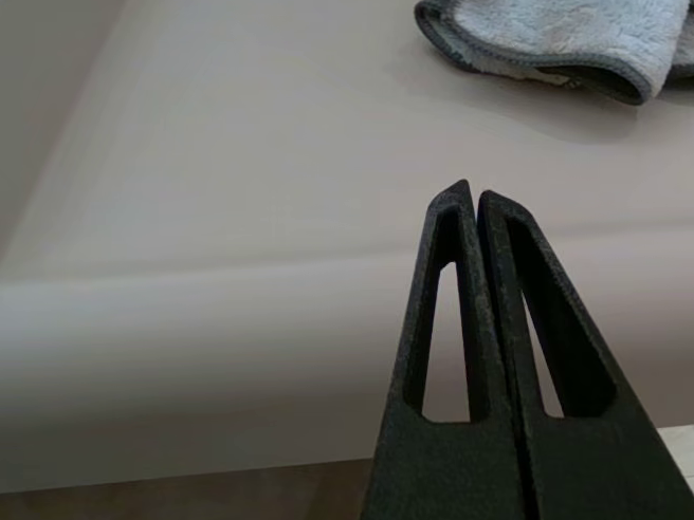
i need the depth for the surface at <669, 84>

From the lens, the surface at <669, 84> is about 272 mm away.

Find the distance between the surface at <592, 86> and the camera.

The z-distance from the camera to the surface at <592, 86> is 252 mm.

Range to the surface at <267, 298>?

In camera coordinates, the surface at <267, 298> has a depth of 208 mm.

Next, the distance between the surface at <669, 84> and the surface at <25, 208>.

In the real scene, the surface at <669, 84> and the surface at <25, 208> are separated by 254 mm, point to point.

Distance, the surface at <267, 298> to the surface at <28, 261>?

The straight-line distance between the surface at <267, 298> and the surface at <28, 261> is 83 mm.

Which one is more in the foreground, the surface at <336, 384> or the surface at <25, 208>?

Between the surface at <336, 384> and the surface at <25, 208>, the one that comes first in depth is the surface at <336, 384>.

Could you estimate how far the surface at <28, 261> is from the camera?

Looking through the camera, the surface at <28, 261> is about 234 mm away.

